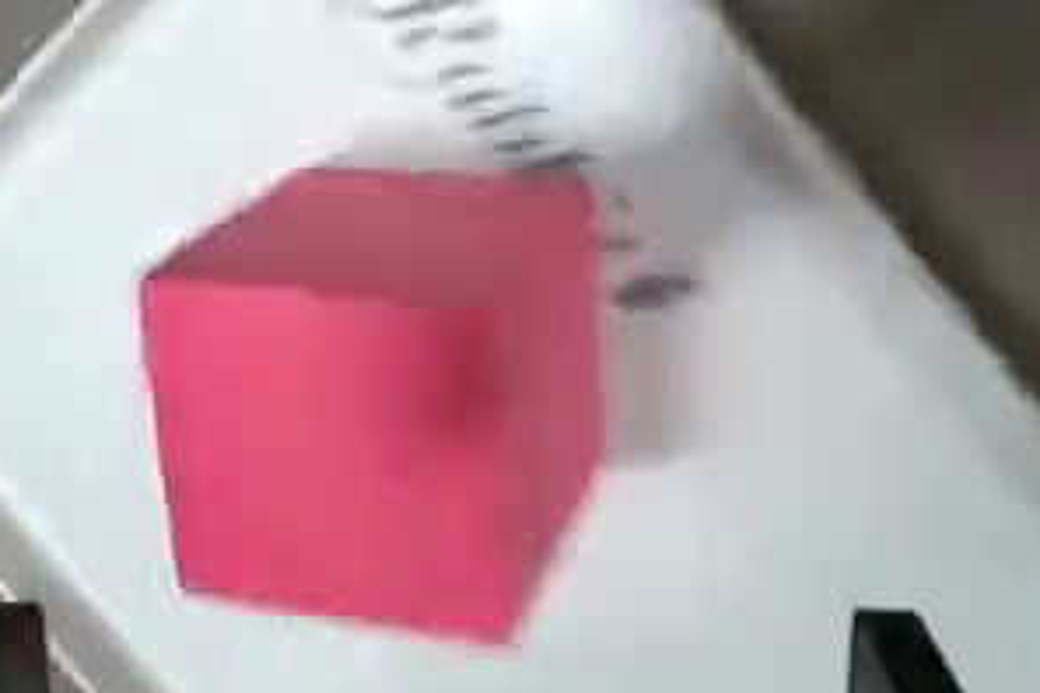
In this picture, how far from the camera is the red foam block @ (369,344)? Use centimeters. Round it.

20 cm

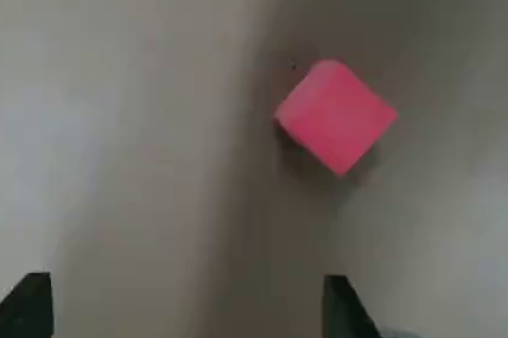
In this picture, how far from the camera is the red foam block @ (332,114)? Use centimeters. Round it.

33 cm

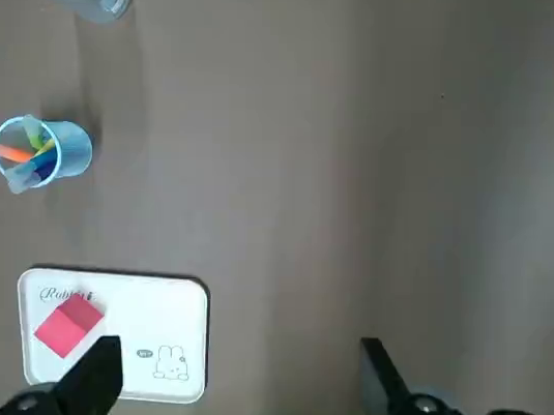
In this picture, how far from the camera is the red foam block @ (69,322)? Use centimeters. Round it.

59 cm

